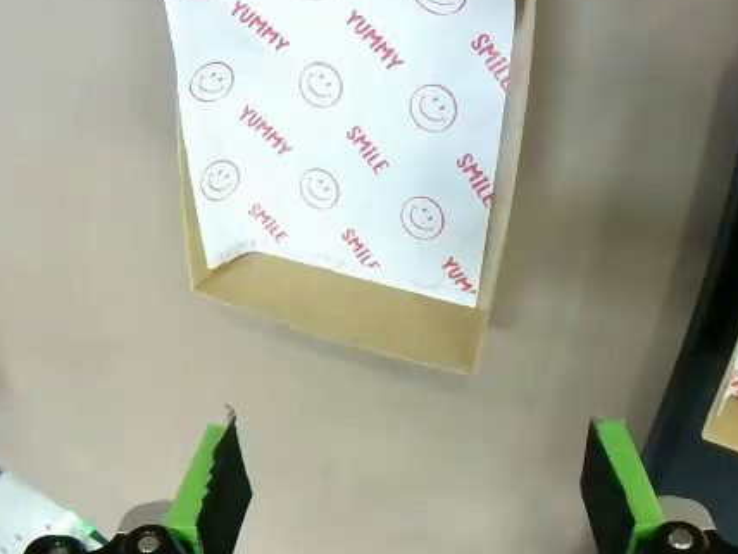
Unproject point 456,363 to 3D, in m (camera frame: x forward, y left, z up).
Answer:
(0.230, -0.032, -0.032)

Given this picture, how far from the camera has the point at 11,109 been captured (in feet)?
1.058

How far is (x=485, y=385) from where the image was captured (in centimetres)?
26.5

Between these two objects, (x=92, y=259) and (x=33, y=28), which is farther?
(x=92, y=259)

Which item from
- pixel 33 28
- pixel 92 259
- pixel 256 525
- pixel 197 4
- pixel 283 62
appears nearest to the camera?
pixel 197 4

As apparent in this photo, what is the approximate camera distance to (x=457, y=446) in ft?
0.940

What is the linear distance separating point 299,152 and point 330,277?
0.183 ft

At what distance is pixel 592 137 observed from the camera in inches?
8.01

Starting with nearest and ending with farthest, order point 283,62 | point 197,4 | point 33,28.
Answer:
point 197,4
point 283,62
point 33,28

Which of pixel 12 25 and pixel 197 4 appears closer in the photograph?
pixel 197 4

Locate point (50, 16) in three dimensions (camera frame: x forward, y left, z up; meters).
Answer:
(0.281, 0.170, 0.136)

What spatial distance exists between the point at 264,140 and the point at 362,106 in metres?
0.046

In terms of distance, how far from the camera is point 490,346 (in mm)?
256

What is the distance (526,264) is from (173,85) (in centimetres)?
17.4

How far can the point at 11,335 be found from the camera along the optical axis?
1.395ft

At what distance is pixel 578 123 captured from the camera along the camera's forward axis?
0.203m

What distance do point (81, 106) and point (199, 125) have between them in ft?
0.352

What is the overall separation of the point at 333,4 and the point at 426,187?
0.252 ft

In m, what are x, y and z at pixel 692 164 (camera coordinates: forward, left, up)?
(0.192, -0.110, 0.038)

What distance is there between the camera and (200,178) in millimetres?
248

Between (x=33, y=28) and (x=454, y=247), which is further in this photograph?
(x=33, y=28)

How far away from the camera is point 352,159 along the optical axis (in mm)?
243

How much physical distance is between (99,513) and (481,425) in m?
0.385
